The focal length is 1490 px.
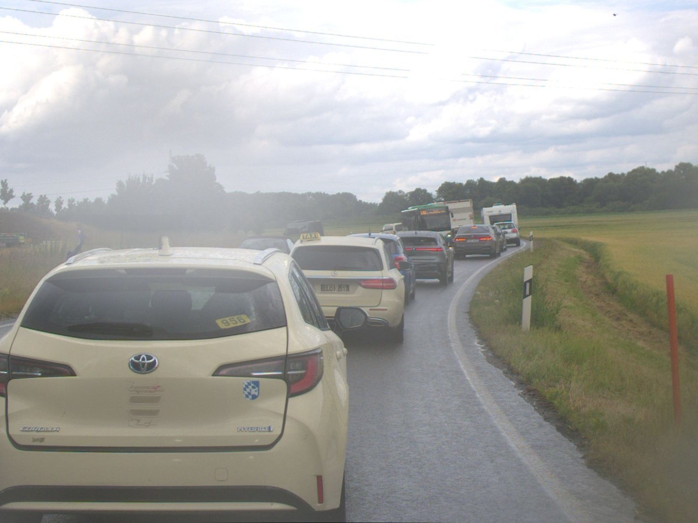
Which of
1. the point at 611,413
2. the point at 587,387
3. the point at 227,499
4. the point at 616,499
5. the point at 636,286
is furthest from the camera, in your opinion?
the point at 636,286

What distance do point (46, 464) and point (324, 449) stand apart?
4.00 ft

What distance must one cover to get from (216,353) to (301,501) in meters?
0.73

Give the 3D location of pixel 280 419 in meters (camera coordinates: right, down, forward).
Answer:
(-0.29, 0.67, 6.34)

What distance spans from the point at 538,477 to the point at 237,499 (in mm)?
3595

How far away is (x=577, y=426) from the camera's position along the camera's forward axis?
11648 mm

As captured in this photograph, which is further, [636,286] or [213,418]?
[636,286]

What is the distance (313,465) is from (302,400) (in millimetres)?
283

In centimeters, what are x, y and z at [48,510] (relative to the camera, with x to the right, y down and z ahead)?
(-129, 106, 637)

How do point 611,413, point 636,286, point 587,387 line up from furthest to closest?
point 636,286 → point 587,387 → point 611,413

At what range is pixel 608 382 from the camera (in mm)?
14238

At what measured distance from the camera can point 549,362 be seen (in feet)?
51.3

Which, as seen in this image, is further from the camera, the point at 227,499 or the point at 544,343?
the point at 544,343

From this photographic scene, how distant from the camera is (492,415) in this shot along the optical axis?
12.7 m

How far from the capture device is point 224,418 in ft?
20.6

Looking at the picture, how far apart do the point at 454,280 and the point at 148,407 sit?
3447 centimetres

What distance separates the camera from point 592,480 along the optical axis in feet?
31.6

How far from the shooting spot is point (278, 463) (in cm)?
621

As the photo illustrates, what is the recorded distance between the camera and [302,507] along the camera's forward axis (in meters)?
6.35

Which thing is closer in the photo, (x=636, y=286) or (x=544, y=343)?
(x=544, y=343)

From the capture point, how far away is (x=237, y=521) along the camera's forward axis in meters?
6.27

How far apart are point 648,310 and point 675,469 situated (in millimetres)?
29606

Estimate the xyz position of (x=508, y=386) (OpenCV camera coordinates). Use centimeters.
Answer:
(160, 124, 1503)
